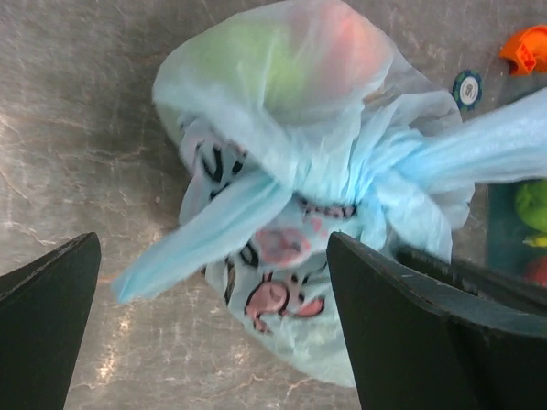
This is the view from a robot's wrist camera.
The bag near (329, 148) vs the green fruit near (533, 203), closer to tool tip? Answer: bag
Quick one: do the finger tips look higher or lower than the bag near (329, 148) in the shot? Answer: lower
